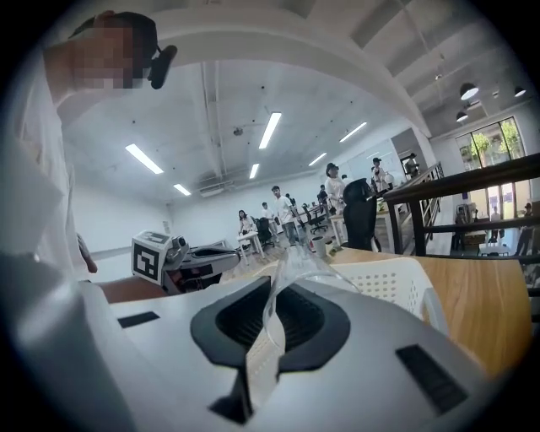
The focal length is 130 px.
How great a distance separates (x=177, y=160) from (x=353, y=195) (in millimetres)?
4166

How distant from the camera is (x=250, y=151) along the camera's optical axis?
422.6 cm

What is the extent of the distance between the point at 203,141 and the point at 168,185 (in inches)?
95.65

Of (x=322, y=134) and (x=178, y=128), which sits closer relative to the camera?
(x=178, y=128)

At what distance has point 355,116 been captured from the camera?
3.510 meters

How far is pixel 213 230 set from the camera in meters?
5.054

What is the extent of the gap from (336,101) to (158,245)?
4.679 m

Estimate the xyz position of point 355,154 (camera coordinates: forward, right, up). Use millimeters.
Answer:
(4317, 3250, 2351)

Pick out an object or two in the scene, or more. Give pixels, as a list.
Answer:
- cup [294, 259]
- basket [397, 283]

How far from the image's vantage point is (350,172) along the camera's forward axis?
465.0 cm

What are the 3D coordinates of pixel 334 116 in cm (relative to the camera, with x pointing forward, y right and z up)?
(350.4, 206.7, 332.2)

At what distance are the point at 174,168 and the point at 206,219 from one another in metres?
2.485

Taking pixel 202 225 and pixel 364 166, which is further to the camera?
pixel 202 225

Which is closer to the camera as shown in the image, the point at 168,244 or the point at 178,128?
the point at 168,244

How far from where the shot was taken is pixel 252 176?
495.1cm

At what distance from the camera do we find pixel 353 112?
3.331 m

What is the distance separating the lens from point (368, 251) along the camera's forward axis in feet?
1.953

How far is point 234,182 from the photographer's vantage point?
5.269m
